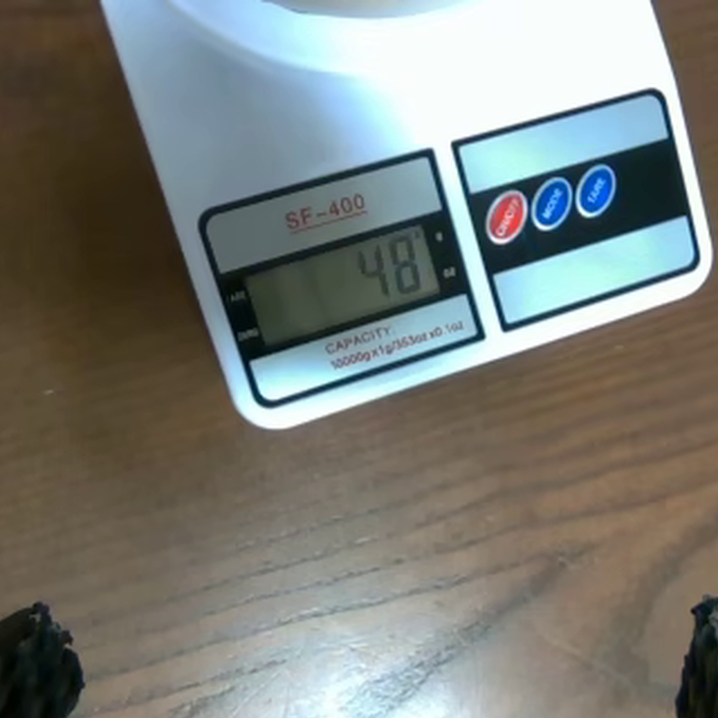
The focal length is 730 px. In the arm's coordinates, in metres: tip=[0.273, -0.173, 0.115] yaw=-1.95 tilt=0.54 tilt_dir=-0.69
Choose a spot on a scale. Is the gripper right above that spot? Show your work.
Scale: at (427, 158)
Where the gripper would land: (308, 541)
Offset right in the image ≈ 0.029 m
Offset up in the image ≈ 0.108 m
Image right, in the arm's axes = (cos(yaw), sin(yaw)) = (cos(-1.95), sin(-1.95)) = (-0.370, -0.929)
Image up, in the arm's axes = (-sin(yaw), cos(yaw)) = (0.929, -0.370)
Move = offset right * image right + offset up * image up = 0.029 * (-0.370, -0.929) + 0.108 * (0.929, -0.370) = (0.090, -0.067) m
New position = tip + move = (0.273, -0.173) + (0.090, -0.067) = (0.363, -0.240) m
Length of the move = sqrt(0.090^2 + (-0.067)^2) = 0.112 m
Lined up (within 0.02 m)? 0.112 >= 0.02, so no
